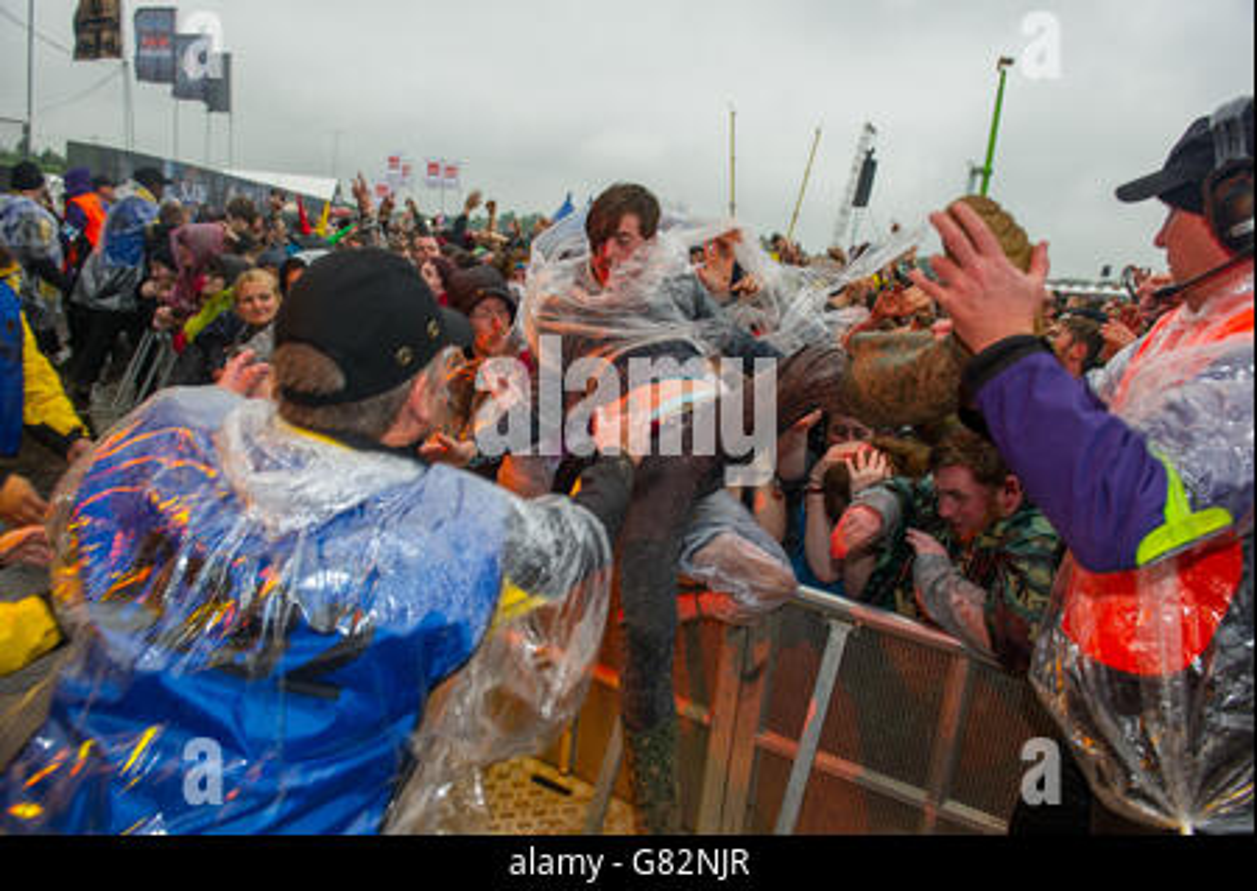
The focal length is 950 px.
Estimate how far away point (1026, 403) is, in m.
1.176
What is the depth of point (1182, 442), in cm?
114.3
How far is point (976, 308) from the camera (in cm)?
124.4
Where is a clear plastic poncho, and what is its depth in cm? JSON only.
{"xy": [694, 342], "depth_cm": 200.0}
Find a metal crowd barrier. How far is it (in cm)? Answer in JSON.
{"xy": [828, 724], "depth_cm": 196.6}
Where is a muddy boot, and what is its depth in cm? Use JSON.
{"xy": [655, 780], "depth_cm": 186.2}
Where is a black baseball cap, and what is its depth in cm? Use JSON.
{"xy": [367, 322], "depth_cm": 131.5}
